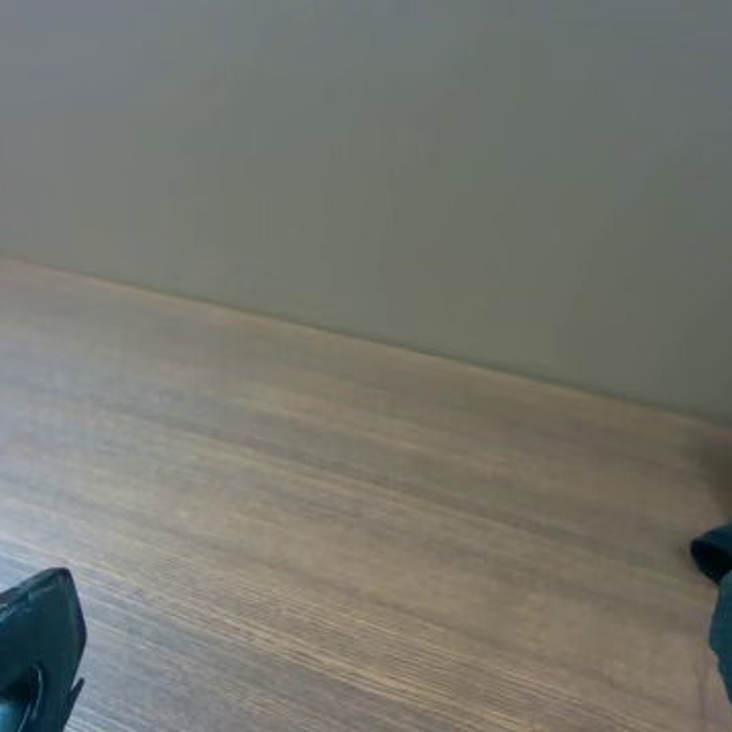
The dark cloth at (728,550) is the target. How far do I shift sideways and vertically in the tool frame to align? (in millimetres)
192 right / 199 down
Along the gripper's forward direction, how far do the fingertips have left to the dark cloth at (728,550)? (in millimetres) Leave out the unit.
247
